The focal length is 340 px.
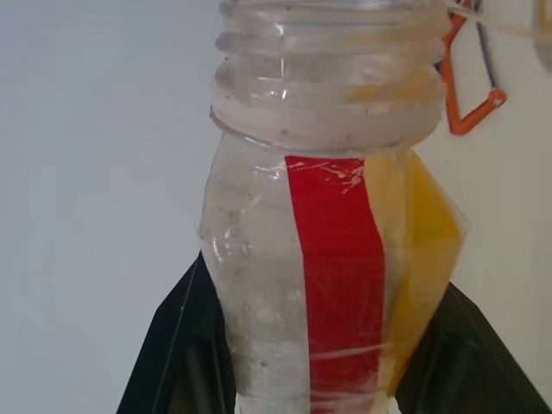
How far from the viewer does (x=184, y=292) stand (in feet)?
0.224

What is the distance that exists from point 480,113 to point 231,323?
38.6cm

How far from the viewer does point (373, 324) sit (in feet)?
0.205

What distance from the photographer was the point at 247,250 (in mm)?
63

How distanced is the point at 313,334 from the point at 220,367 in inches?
0.79

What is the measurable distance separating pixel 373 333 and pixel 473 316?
2.0 centimetres

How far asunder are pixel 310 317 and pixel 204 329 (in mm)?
19

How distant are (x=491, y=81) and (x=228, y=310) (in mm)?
407

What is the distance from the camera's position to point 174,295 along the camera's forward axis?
68 mm

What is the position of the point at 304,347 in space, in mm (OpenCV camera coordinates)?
(5, 26, 66)

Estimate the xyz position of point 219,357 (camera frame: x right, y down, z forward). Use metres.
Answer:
(-0.011, 0.029, 0.066)

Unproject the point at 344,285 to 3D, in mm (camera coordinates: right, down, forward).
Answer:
(12, 13, 61)

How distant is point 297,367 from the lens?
0.068 m

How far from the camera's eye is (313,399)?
0.234 ft

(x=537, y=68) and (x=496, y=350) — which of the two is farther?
(x=537, y=68)

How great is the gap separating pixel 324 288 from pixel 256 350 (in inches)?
0.79

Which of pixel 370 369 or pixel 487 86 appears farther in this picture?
pixel 487 86

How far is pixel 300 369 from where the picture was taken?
6.8 centimetres

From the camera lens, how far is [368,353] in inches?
2.56

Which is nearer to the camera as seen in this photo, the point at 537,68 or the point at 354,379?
the point at 354,379

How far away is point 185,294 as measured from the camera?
0.068 m
